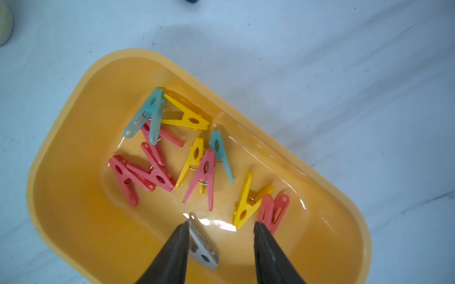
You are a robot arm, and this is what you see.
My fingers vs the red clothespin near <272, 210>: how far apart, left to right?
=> Right by 5.0 centimetres
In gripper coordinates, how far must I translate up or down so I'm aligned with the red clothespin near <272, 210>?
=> Down by 4.5 centimetres
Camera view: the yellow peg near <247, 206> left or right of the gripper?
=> Right
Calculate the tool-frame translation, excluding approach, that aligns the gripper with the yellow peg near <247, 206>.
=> Right by 2.4 centimetres / down by 4.1 centimetres
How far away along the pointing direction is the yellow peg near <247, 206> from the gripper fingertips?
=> Approximately 5.7 centimetres
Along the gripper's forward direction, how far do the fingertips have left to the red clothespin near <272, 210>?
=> Approximately 5.6 centimetres
